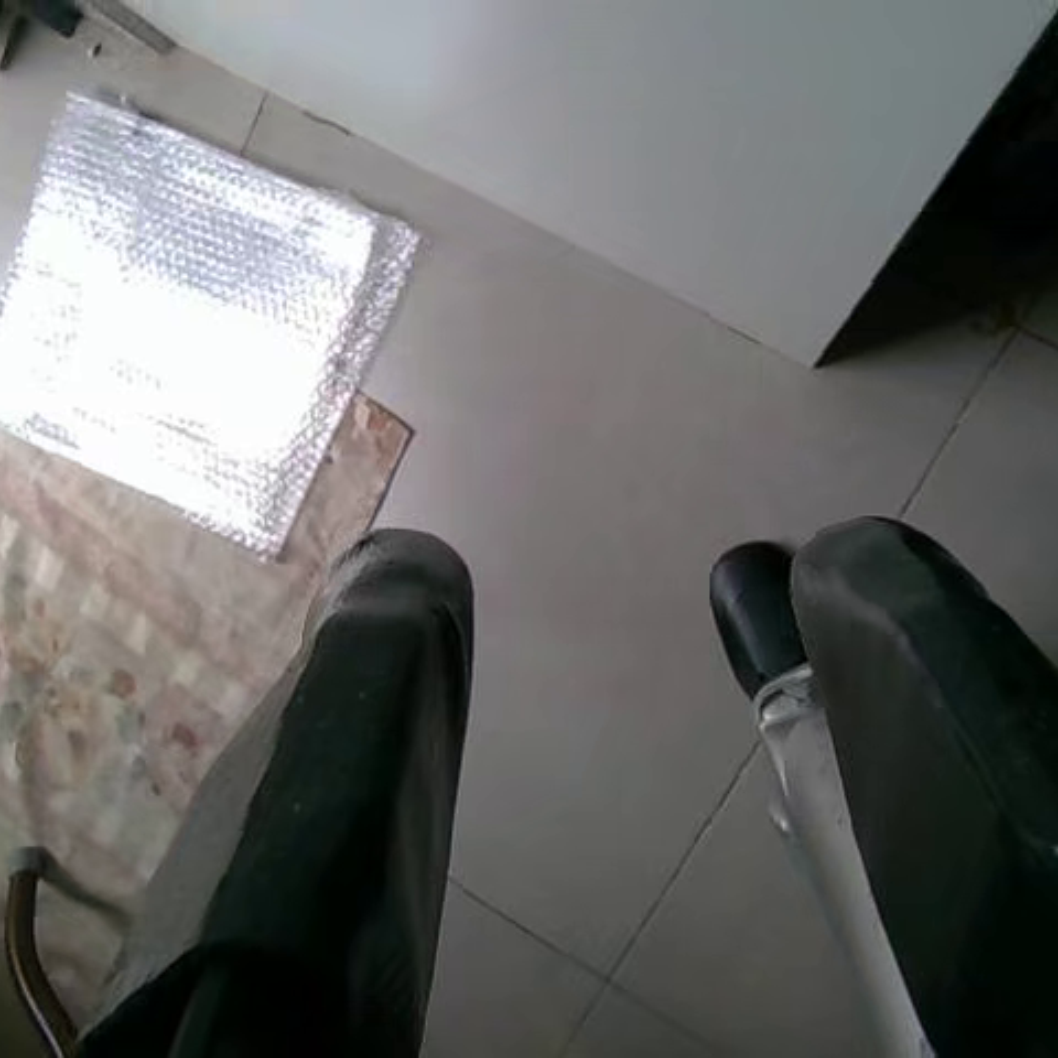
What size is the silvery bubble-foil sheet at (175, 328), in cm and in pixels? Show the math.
True size: about 28.6 cm
Edges: (113, 476), (246, 164)
Size in the image = sqrt((246 - 113)^2 + (476 - 164)^2) = 339 px
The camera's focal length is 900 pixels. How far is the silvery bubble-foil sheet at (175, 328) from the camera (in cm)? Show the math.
Distance from the camera = focal length * true size / size in the image = 900 * 28.6 / 339 = 75.9 cm
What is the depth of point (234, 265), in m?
0.722
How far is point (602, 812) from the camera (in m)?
0.715
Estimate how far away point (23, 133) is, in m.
0.759
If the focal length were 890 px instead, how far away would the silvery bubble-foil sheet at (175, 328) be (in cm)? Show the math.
Distance from the camera = focal length * true size / size in the image = 890 * 28.6 / 339 = 75.1 cm
